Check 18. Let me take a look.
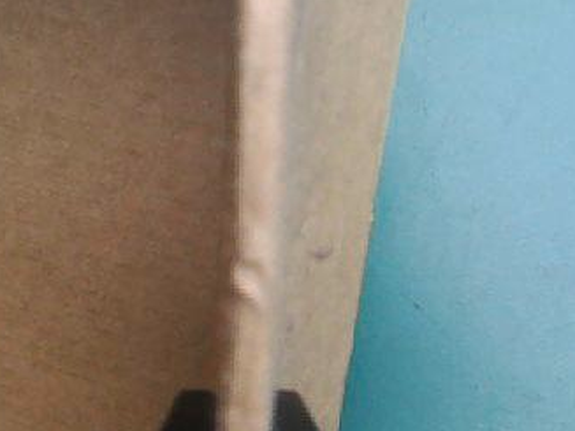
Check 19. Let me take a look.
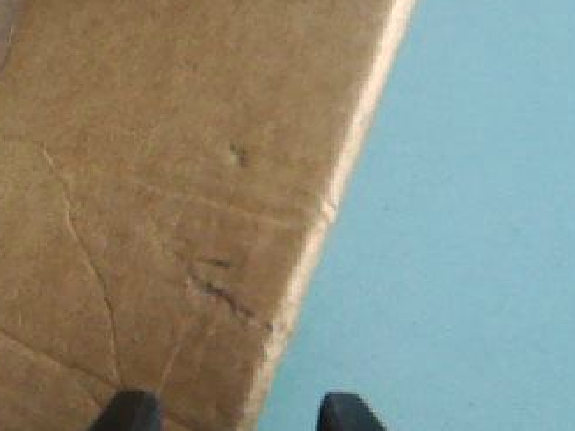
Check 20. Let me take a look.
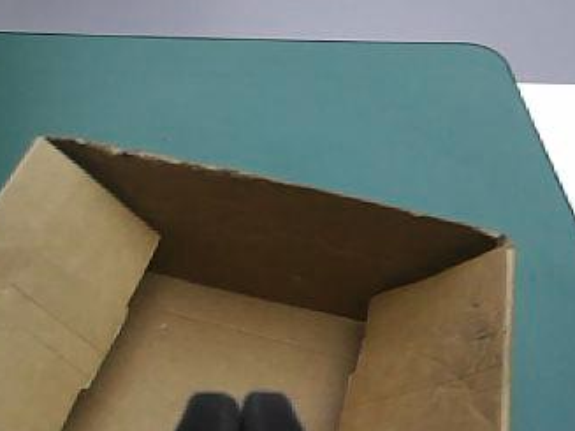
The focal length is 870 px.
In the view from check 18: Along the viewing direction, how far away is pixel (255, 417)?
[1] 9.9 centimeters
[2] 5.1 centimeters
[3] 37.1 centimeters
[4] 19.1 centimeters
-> 1
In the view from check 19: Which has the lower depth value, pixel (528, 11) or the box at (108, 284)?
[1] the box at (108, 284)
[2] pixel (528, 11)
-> 1
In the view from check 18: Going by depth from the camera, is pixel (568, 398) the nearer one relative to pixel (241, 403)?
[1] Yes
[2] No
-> 2
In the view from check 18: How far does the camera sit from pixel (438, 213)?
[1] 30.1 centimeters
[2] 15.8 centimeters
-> 1
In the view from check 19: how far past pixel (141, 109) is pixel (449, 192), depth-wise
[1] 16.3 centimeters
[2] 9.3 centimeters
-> 2
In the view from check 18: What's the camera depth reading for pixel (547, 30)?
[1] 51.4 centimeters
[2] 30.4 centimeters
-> 2
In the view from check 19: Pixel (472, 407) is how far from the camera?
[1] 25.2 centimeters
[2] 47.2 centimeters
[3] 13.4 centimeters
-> 1
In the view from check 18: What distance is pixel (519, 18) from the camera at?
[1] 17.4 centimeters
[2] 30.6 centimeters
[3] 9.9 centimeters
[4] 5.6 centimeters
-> 2
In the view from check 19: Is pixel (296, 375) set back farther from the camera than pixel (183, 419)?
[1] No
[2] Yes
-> 2
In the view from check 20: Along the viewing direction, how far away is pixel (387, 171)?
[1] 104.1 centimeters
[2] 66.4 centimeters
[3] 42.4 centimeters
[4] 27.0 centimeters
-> 2
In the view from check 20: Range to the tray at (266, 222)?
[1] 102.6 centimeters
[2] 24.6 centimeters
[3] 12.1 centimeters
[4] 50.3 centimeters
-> 4
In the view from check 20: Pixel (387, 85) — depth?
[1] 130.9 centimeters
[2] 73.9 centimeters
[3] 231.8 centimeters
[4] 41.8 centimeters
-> 2
